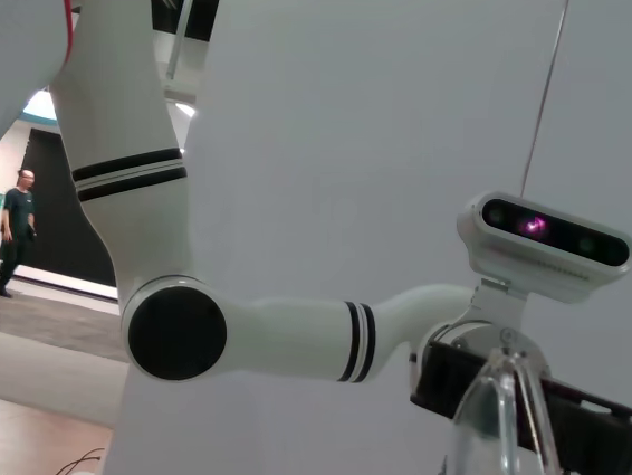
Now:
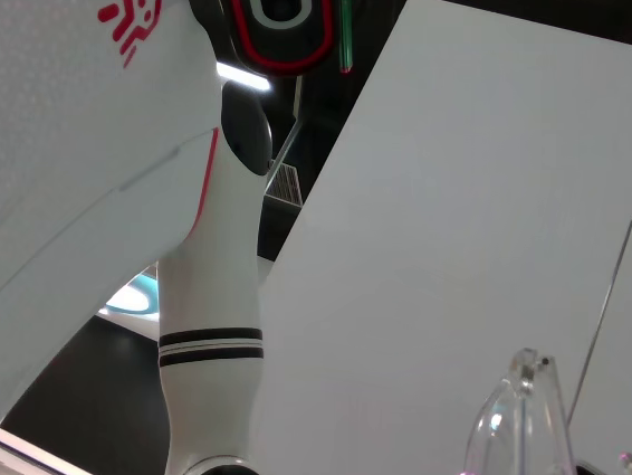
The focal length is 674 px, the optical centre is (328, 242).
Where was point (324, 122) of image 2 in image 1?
out of view
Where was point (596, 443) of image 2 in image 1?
[556, 180]
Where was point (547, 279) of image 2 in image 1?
[497, 21]
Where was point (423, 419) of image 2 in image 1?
[386, 190]
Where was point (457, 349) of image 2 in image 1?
[411, 114]
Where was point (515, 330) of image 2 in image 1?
[468, 83]
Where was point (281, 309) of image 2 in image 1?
[225, 105]
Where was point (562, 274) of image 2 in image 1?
[512, 12]
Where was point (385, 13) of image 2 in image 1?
out of view
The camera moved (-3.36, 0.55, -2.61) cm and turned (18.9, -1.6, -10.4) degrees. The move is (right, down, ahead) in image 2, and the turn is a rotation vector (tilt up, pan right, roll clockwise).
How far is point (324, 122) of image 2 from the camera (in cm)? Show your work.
Same point in image 1: out of view, so can't triangulate
Depth ~ 314.4 cm
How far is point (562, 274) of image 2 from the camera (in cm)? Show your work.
Same point in image 1: (512, 12)
Lens distortion: small
With the camera's turn undone = (512, 12) rotated by (-18.9, 1.6, 10.4) degrees = (541, 277)
Disparity in x = 541 - 562 = -21 px
Pixels from centre = 541 - 328 = 213 px
Depth = (focal length * move right - pixels from centre * move ahead) / disparity = (674 * (-3.36) - 213 * (-2.61)) / (-21) = (-2264.64 - (-555.93)) / (-21) = -1708.71 / (-21) = 81.4 cm
